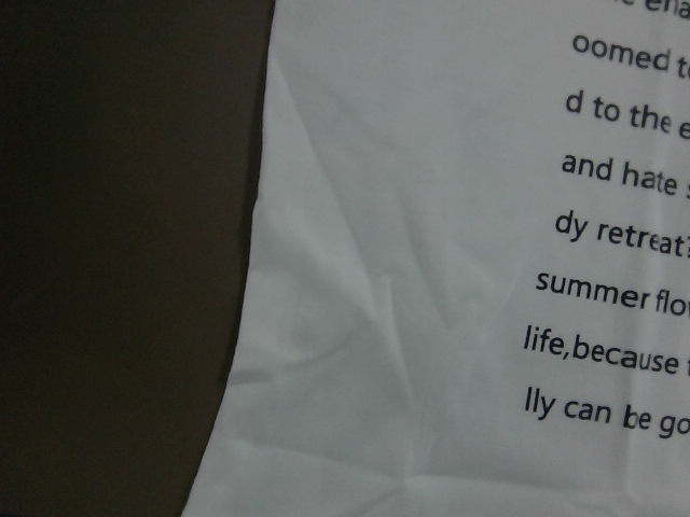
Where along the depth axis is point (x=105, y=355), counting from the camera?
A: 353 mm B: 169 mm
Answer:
B
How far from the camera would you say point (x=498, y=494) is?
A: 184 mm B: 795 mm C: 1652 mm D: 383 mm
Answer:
A
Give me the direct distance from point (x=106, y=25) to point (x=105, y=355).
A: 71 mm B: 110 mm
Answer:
B
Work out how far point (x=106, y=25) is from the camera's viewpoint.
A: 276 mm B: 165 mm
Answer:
B
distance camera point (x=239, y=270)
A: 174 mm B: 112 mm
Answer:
A
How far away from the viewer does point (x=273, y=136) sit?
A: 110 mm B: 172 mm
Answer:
B
